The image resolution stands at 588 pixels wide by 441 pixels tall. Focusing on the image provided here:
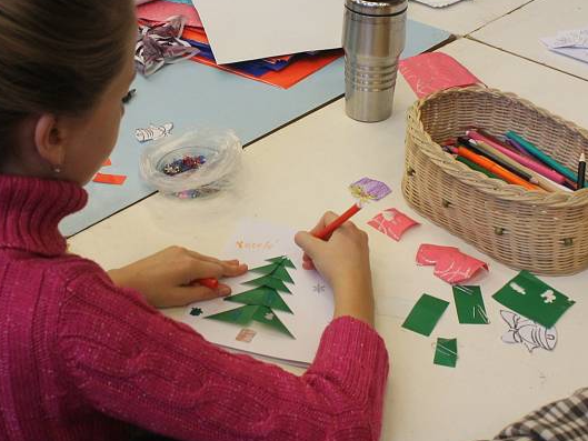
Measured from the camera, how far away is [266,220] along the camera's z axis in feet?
3.33

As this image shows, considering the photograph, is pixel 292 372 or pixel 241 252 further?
pixel 241 252

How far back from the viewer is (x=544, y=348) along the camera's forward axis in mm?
834

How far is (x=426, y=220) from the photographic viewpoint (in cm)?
101

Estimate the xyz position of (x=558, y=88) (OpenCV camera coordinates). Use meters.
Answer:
(0.44, -0.22, 1.28)

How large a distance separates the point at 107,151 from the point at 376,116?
1.78 feet

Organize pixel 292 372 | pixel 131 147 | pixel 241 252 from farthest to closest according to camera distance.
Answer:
1. pixel 131 147
2. pixel 241 252
3. pixel 292 372

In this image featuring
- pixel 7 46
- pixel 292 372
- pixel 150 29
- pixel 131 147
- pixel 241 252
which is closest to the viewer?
pixel 7 46

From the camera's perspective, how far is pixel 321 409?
73 centimetres

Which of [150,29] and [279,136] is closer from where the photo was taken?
[279,136]

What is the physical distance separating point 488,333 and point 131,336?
1.32 feet

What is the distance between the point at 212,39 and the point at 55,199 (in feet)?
2.48

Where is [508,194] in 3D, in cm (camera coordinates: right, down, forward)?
(24, -3, 88)

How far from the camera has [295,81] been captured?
1.32 metres

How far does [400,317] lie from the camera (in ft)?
2.86

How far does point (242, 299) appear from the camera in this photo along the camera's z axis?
896mm

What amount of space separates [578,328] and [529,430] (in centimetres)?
19

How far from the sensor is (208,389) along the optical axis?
0.69 m

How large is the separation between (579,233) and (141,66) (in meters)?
0.82

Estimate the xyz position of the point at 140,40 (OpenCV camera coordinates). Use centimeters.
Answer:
(-29, -34, 140)

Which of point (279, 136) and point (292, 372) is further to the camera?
point (279, 136)

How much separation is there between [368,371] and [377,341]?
0.15ft

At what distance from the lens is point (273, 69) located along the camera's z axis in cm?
135
